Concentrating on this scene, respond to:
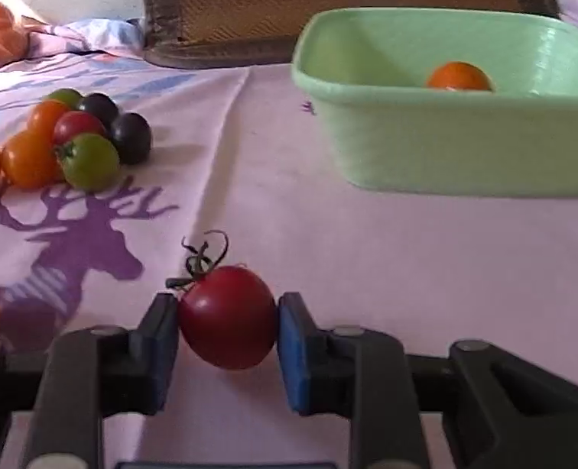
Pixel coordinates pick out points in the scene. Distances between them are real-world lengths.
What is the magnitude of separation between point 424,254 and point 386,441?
0.156 metres

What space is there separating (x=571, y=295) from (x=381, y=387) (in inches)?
5.64

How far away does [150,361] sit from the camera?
9.8 centimetres

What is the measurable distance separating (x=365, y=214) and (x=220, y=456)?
5.03 inches

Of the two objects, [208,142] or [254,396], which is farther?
[208,142]

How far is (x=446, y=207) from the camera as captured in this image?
0.244 metres

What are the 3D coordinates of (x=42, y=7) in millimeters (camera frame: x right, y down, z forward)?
(-258, -238, 527)

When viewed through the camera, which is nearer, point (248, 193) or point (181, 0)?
point (248, 193)

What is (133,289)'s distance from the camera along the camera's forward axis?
0.205 metres

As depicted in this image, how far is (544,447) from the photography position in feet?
0.210

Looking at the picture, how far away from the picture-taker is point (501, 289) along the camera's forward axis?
0.654ft

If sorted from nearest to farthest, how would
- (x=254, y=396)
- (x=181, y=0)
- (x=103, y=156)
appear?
(x=254, y=396) < (x=103, y=156) < (x=181, y=0)

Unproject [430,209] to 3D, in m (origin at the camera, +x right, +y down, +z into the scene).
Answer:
(0.062, -0.010, 0.243)

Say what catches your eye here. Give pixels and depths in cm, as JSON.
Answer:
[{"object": "orange", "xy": [458, 76], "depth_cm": 27.0}, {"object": "red tomato", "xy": [227, 326], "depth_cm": 13.0}, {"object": "light green basin", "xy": [472, 125], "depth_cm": 21.9}]

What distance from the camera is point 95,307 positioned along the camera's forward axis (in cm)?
19.6

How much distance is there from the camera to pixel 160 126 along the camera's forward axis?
327 mm

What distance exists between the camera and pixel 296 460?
0.148 metres
